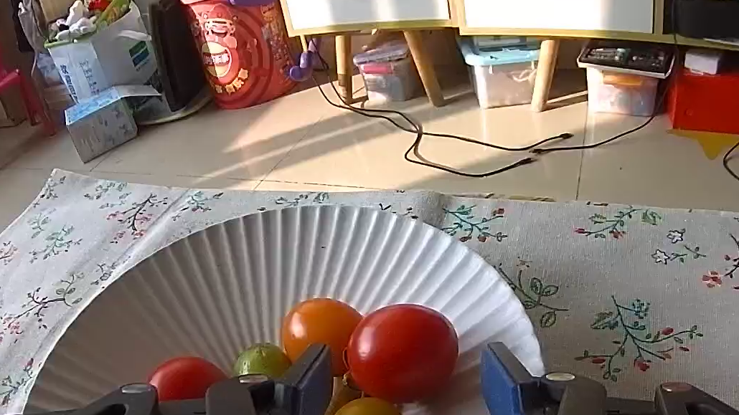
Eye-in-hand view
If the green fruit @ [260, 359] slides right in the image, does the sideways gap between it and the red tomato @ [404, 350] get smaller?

yes

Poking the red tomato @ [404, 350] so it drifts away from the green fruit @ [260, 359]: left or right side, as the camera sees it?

left

